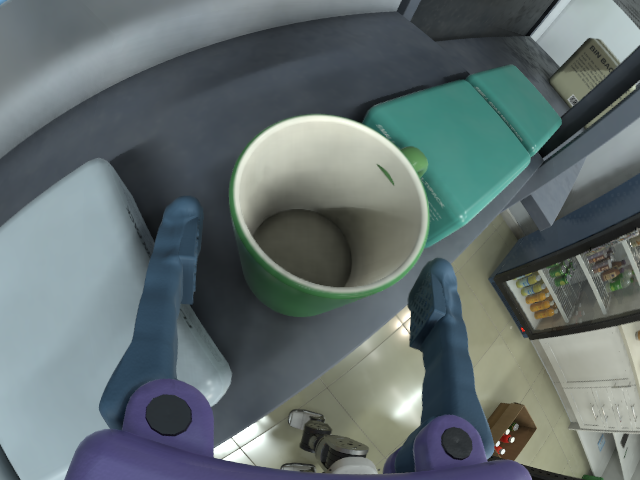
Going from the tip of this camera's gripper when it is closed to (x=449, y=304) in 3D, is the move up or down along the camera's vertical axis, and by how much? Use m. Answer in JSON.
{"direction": "down", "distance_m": 0.019}

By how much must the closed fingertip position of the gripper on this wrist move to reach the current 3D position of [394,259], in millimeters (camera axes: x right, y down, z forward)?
(35, 2, -9)

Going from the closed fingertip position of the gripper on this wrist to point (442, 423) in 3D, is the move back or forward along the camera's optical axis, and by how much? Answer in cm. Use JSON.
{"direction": "back", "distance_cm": 7.5}

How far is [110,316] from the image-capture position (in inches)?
4.29

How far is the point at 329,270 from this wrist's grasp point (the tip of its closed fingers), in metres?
0.061

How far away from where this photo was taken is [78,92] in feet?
0.631

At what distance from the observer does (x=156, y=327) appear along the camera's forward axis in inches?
2.58

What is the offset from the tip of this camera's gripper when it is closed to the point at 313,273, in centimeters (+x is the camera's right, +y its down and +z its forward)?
(-0.2, 1.5, 5.6)

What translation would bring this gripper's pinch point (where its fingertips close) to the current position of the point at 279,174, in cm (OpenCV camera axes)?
(-1.8, -4.0, 1.8)

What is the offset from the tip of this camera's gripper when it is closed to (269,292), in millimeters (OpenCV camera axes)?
(-20, 17, -6)

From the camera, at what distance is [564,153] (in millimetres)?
277

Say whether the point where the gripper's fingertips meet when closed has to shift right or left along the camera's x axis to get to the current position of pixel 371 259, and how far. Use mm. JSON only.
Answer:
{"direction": "right", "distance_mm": 31}

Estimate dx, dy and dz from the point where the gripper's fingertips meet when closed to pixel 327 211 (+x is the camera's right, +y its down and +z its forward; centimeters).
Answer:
(0.8, -2.5, 6.4)

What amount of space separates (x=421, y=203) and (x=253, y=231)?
108 mm

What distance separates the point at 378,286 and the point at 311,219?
0.109 m

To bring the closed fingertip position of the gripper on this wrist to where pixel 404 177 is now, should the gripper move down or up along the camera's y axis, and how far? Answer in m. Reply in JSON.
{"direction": "up", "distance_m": 0.034}

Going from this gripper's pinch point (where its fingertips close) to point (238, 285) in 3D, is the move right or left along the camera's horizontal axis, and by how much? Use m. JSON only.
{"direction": "left", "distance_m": 0.049}

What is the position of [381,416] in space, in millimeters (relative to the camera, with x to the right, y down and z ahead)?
(363, 1041, 1550)

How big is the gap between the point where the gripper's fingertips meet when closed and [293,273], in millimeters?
57

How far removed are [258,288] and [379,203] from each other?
7.5 centimetres
